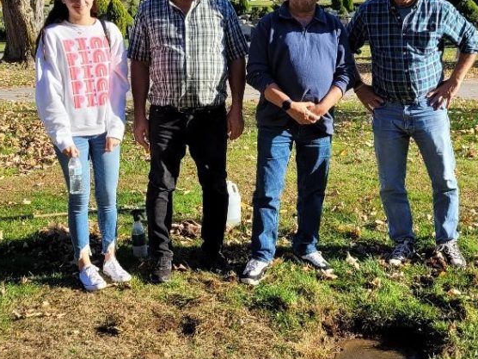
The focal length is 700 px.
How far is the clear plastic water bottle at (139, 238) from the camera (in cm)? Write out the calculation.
Endpoints: (139, 209), (139, 260)
True span ≈ 36.6 cm
Span in the image = 260 - 209 = 51 px
Depth = focal length × true span / span in the image = 700 × 36.6 / 51 = 502.4 cm
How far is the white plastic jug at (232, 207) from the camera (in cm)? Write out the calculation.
Endpoints: (231, 181), (231, 229)
True span ≈ 38.9 cm
Span in the image = 229 - 181 = 48 px
Depth = focal length × true span / span in the image = 700 × 38.9 / 48 = 567.3 cm
